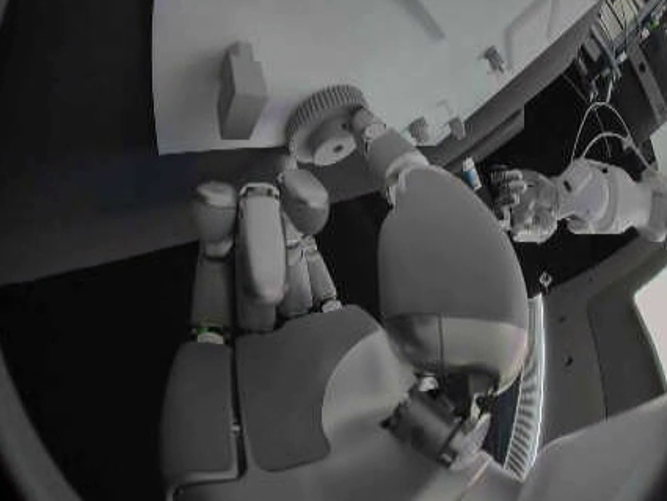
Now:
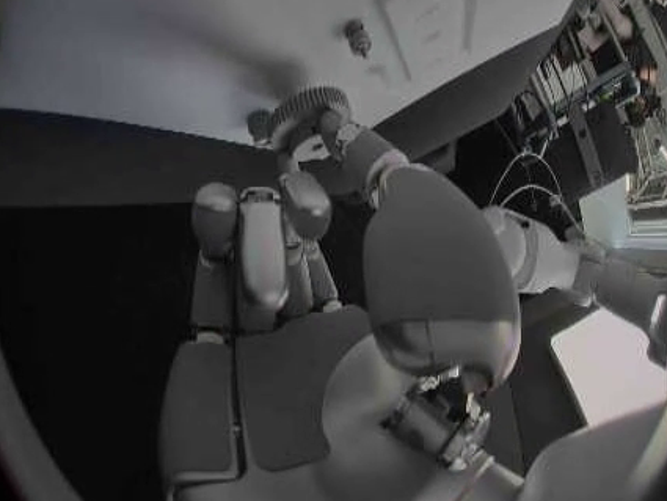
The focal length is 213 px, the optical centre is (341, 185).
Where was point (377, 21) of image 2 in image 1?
[498, 43]
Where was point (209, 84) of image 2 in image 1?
[398, 104]
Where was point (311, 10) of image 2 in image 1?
[469, 48]
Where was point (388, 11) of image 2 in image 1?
[508, 39]
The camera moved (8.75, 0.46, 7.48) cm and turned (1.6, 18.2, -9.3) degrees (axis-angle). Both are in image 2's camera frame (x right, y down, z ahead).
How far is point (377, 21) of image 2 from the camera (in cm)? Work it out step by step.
Match in image 1: (498, 43)
Lens distortion: too large to triangulate
Estimated depth: about 12.6 cm
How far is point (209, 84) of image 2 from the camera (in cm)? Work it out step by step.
Match in image 1: (398, 104)
Lens distortion: too large to triangulate
Estimated depth: about 11.9 cm
